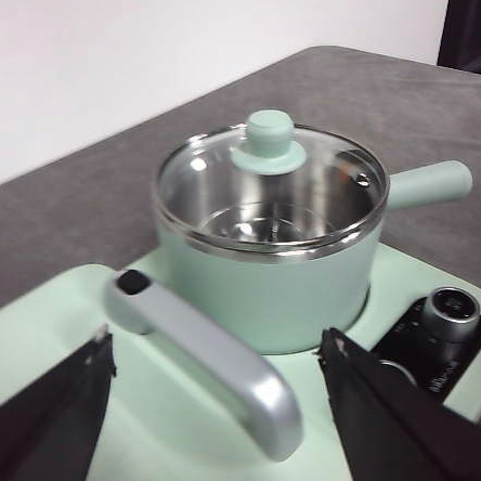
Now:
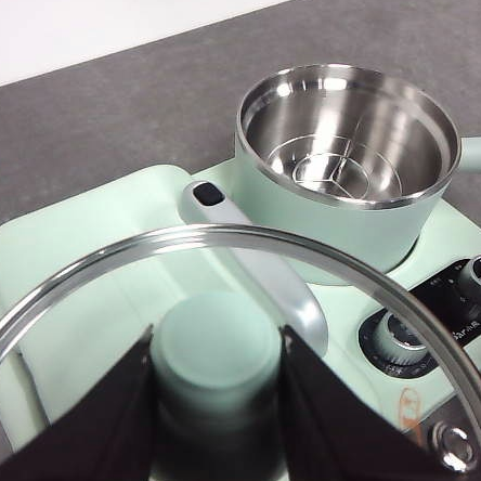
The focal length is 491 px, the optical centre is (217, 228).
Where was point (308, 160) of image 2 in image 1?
[239, 230]
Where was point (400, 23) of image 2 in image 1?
[298, 101]
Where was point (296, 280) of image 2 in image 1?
[246, 353]
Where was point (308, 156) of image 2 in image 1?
[238, 226]
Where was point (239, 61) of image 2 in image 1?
[154, 158]
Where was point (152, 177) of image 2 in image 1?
[70, 279]
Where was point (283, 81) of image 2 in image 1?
[193, 155]
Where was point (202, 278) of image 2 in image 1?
[141, 381]
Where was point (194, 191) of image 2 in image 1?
[117, 282]
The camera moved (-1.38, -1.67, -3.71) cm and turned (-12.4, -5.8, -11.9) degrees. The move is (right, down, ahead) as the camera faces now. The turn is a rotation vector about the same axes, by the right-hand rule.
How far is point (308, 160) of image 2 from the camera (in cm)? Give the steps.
In image 1: (239, 230)
Lens distortion: small
Corrected for the turn = (239, 230) rotated by (12.4, 5.8, 11.9) degrees = (300, 132)
Disparity in y = 132 - 160 = -28 px
Pixels from centre = 132 - 228 = -96 px
Depth = (focal length * move down - pixels from centre * move ahead) / disparity = (491 * (-1.67) - (-96) * (-3.71)) / (-28) = (-819.97 - 356.16) / (-28) = -1176.13 / (-28) = 42.0 cm
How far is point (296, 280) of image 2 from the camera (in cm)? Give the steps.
In image 1: (246, 353)
Lens distortion: small
Corrected for the turn = (246, 353) rotated by (12.4, 5.8, 11.9) degrees = (279, 254)
Disparity in y = 254 - 280 = -26 px
Pixels from centre = 254 - 228 = 26 px
Depth = (focal length * move down - pixels from centre * move ahead) / disparity = (491 * (-1.67) - 26 * (-3.71)) / (-26) = (-819.97 - (-96.46)) / (-26) = -723.51 / (-26) = 27.8 cm
